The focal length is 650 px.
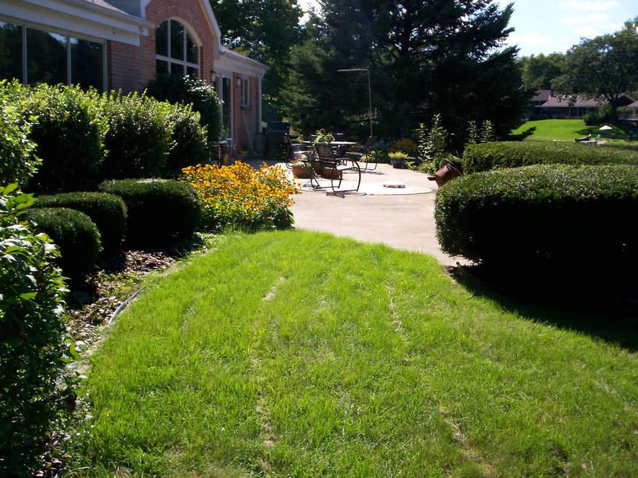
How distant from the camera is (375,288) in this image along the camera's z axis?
20.0 feet

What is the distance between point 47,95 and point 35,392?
6074 millimetres

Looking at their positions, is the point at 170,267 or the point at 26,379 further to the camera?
the point at 170,267

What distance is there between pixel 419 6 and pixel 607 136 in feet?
193

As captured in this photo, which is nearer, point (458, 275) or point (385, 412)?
point (385, 412)

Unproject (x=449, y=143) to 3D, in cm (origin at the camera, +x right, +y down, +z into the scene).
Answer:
(567, -416, 2840)

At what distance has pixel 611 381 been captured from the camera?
443cm

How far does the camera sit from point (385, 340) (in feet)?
15.9

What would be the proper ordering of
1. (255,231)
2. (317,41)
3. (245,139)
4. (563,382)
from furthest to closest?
(317,41), (245,139), (255,231), (563,382)

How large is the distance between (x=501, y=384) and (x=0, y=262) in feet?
10.1

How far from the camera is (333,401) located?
3.92 meters

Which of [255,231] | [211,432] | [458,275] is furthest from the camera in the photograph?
[255,231]

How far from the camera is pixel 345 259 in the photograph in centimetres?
714

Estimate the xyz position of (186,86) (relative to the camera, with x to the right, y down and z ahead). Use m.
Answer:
(-3.03, -3.50, 15.01)

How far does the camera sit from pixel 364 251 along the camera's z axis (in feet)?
24.9

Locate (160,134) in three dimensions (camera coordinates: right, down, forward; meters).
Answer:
(-2.44, -1.62, 10.10)

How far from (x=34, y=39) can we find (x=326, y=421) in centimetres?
950

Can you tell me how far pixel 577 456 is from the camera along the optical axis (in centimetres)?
351

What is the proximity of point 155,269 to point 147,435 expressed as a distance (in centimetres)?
372

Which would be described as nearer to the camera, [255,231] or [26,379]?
[26,379]

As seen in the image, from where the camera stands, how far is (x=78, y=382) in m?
3.30

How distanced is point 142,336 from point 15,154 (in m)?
2.35

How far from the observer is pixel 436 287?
635 centimetres
